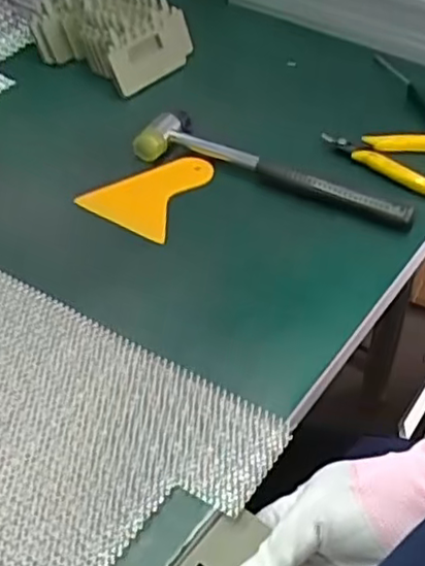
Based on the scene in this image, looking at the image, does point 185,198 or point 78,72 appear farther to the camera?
point 78,72

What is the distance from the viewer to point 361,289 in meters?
0.508

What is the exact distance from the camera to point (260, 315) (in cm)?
51.1

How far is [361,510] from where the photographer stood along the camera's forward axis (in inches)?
13.37

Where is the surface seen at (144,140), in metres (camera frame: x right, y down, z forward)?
(-0.054, -0.117, 0.593)

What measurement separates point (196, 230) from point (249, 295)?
6.8 centimetres

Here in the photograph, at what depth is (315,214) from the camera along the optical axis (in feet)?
1.801

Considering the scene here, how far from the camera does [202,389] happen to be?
42.4 centimetres

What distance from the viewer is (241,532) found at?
14.60 inches

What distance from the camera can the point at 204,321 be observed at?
0.510m

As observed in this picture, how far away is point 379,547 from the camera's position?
338 mm

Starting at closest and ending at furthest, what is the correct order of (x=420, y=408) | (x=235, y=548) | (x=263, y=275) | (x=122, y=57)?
(x=235, y=548), (x=263, y=275), (x=420, y=408), (x=122, y=57)

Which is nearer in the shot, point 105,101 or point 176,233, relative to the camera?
point 176,233

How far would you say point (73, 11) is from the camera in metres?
0.704

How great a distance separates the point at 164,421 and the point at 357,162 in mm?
292

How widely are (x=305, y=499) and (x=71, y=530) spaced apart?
5.03 inches

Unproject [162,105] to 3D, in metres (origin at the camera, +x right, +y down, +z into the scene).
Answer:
(-0.045, -0.166, 0.677)

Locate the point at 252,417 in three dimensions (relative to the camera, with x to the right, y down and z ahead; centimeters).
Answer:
(2.4, 8.1, 40.6)

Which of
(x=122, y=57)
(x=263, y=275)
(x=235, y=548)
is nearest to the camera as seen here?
(x=235, y=548)

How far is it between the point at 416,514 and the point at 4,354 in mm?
278

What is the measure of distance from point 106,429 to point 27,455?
0.046 m

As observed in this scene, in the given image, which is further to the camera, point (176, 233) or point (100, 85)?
point (100, 85)
